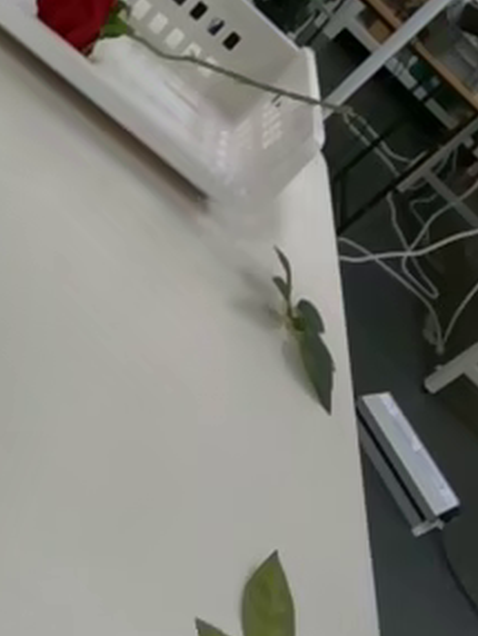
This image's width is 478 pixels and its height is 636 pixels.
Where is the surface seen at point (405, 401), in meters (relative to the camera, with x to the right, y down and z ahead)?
(0.539, 0.270, 2.933)

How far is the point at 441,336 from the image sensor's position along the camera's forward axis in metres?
3.521

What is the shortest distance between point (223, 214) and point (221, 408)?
0.270 meters

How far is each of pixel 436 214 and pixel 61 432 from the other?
13.298ft

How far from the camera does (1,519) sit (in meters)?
0.426

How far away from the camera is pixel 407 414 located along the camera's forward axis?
2.880 metres

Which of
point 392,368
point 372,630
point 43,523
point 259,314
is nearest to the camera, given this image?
point 43,523

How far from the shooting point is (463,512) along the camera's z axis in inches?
107.60

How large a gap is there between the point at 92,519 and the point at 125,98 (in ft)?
1.331

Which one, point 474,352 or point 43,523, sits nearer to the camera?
point 43,523

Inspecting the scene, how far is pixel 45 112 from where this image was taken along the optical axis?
2.337 feet

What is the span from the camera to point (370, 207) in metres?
3.683

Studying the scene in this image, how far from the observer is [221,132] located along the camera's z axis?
0.950m

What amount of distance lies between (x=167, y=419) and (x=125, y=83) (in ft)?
1.337

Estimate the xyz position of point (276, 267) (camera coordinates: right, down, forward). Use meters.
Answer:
(0.036, -0.050, 0.862)

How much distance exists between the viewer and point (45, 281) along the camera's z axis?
0.571 m

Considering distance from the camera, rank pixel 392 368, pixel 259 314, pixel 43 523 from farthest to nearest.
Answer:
pixel 392 368 > pixel 259 314 > pixel 43 523

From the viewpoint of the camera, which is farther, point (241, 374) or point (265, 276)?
point (265, 276)

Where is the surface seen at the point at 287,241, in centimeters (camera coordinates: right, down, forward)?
(5.0, -8.1, 92.2)

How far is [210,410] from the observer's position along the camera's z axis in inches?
24.48

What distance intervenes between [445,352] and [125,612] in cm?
313.0

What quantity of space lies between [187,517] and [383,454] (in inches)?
77.81
